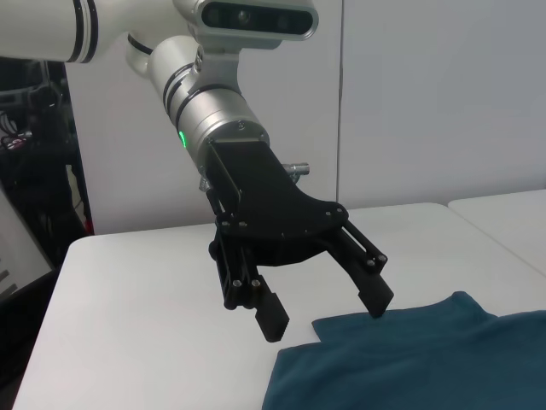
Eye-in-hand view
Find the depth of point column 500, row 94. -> 850 mm
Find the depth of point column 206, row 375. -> 488 mm
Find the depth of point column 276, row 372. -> 482 mm
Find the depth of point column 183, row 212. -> 832 mm
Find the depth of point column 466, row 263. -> 676 mm
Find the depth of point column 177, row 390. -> 471 mm
